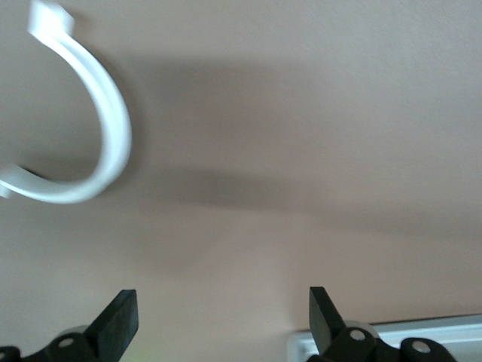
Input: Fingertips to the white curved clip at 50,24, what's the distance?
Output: I estimate 9.4 inches.
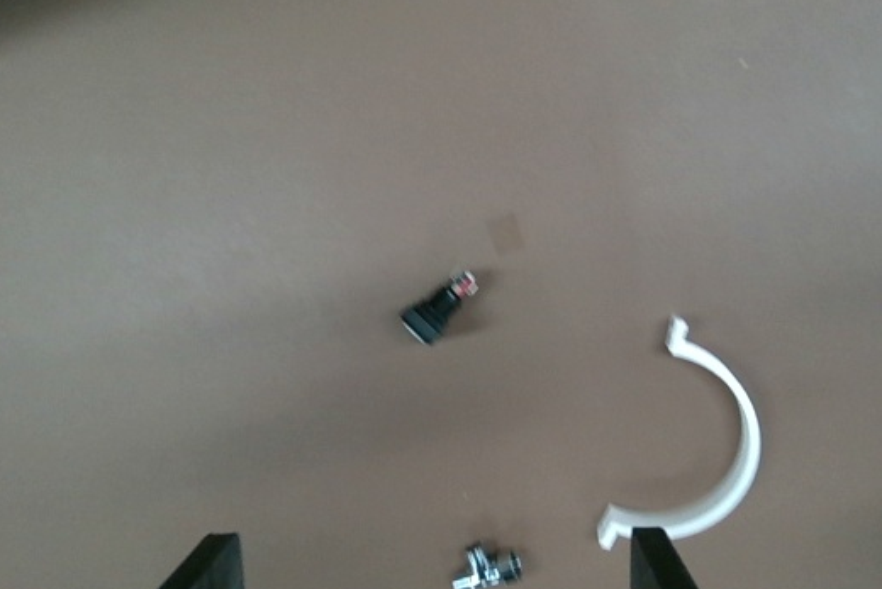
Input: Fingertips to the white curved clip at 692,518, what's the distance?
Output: I estimate 16.5 inches.
